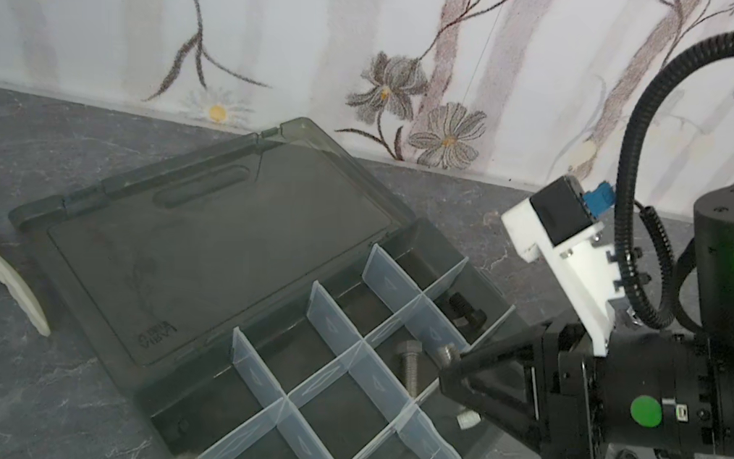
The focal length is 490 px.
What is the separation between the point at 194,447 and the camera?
384 millimetres

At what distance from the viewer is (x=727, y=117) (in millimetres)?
630

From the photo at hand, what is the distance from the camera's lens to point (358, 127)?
24.83 inches

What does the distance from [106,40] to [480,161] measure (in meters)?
0.456

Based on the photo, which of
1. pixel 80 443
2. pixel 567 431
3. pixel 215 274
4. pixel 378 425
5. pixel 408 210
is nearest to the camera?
pixel 567 431

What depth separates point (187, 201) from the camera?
511mm

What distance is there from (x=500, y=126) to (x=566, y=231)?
40.6cm

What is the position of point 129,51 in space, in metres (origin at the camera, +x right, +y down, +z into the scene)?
(-0.244, -0.178, 0.558)

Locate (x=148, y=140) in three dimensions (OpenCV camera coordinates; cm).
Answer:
(-22.3, -9.0, 55.6)

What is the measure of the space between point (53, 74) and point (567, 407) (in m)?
0.599

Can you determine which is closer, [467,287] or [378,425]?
[378,425]

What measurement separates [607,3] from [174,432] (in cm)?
57.8

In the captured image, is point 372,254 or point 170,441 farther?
point 372,254

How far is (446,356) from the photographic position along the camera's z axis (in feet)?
1.467

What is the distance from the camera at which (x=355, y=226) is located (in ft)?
1.779

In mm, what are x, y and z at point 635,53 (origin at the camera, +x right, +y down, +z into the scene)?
(339, -208, 559)

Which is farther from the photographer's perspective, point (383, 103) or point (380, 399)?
point (383, 103)

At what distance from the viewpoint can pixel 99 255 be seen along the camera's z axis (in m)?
0.450

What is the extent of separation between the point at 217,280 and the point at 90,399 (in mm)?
122

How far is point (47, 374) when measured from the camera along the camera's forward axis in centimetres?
39.9

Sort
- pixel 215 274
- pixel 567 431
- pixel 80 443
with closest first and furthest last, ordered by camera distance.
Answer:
pixel 567 431 < pixel 80 443 < pixel 215 274

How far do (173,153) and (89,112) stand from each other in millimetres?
94

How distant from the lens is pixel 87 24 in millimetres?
539
